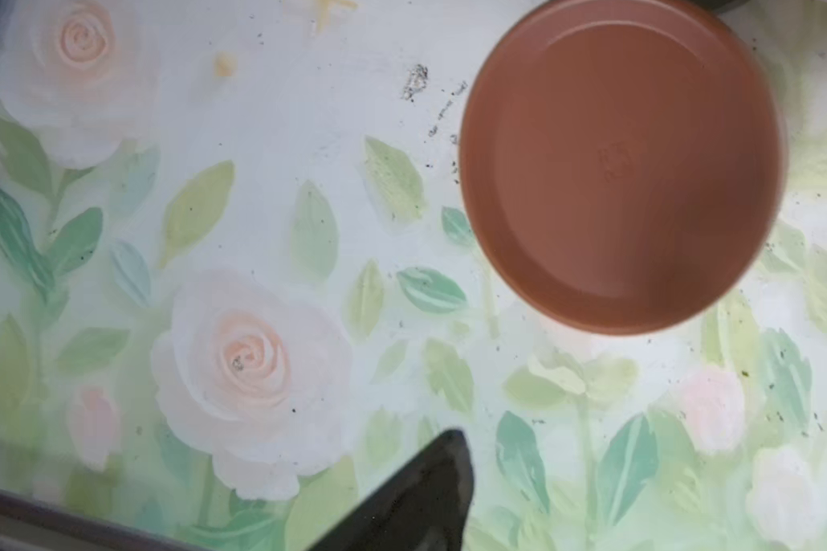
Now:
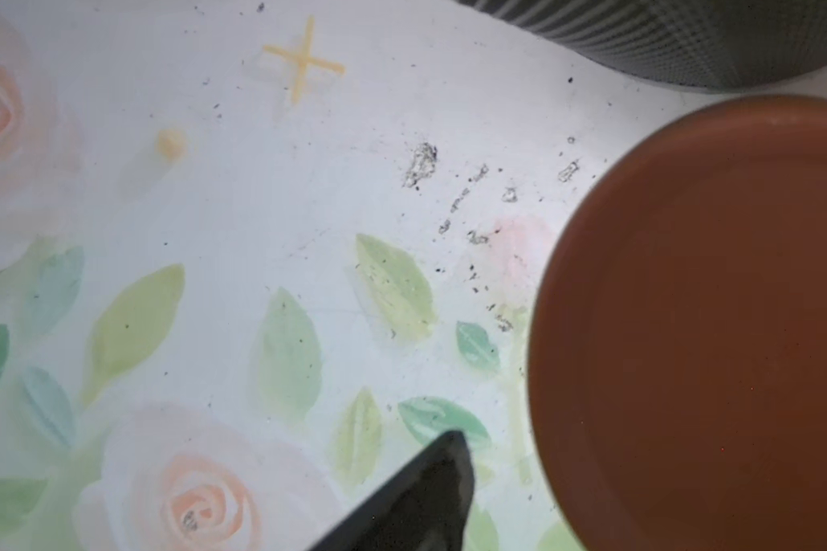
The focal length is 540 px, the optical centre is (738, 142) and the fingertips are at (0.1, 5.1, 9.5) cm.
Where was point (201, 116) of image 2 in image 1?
[247, 44]
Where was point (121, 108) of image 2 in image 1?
[188, 37]
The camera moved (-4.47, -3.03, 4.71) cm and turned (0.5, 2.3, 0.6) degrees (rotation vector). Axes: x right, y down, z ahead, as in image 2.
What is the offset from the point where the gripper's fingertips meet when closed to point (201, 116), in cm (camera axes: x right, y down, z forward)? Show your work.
Match in image 1: (247, 44)
Lens distortion: small, but non-square pixels can throw off triangulation
Estimated depth ≈ 20.4 cm
Right of the camera = (x − centre x) × depth / focal length = (201 − 738) × 20.4 / 540 = -20.3 cm
Down from the camera = (y − centre y) × depth / focal length = (116 − 142) × 20.4 / 540 = -1.0 cm
Offset = (right, down, depth) − fingertips = (-20.3, -1.0, 20.4) − (0.1, 5.1, 9.5) = (-20.4, -6.1, 10.9) cm
Would the fingertips close on that exact spot? no
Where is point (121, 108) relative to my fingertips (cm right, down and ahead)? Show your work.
Match in image 1: (188, 37)
Lens distortion: small, but non-square pixels can throw off triangulation
Estimated depth ≈ 20.5 cm
Right of the camera = (x − centre x) × depth / focal length = (121 − 738) × 20.5 / 540 = -23.4 cm
Down from the camera = (y − centre y) × depth / focal length = (108 − 142) × 20.5 / 540 = -1.3 cm
Offset = (right, down, depth) − fingertips = (-23.4, -1.3, 20.5) − (0.1, 5.1, 9.5) = (-23.5, -6.4, 11.0) cm
Would the fingertips close on that exact spot? no
